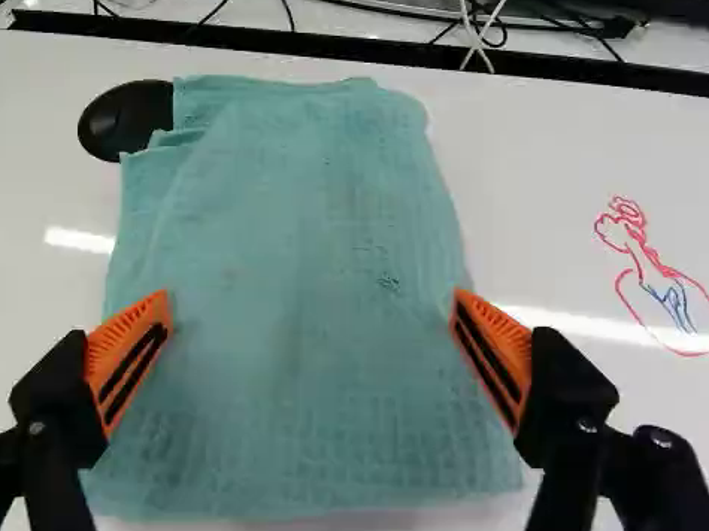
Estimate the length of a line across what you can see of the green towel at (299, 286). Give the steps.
Physical size ~ 24.7 cm
Edge pixels: (298, 86), (302, 515)
Size in the image = sqrt((302 - 298)**2 + (515 - 86)**2) = 429 px
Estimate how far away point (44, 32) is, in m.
0.356
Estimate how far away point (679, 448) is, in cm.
9.4
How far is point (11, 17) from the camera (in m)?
0.368
